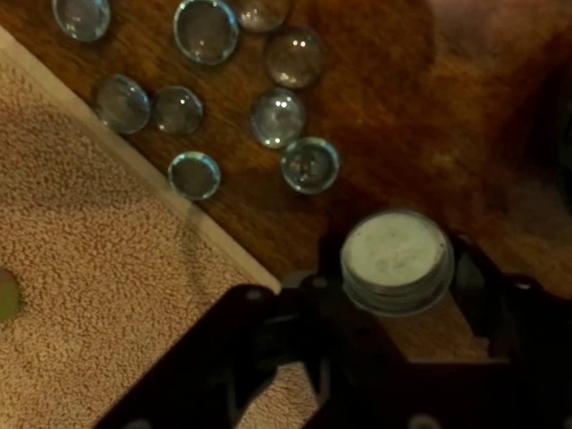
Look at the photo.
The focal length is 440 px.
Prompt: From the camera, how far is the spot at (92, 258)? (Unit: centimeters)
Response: Roughly 18.4 centimeters.

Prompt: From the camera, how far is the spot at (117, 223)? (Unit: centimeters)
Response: Roughly 17.8 centimeters.

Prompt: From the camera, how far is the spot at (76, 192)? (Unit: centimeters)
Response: Roughly 17.5 centimeters.

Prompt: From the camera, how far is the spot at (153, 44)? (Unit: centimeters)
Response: Roughly 15.3 centimeters.

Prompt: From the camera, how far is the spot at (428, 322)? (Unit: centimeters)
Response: Roughly 18.0 centimeters.

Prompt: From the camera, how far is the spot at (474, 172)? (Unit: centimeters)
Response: Roughly 15.4 centimeters.

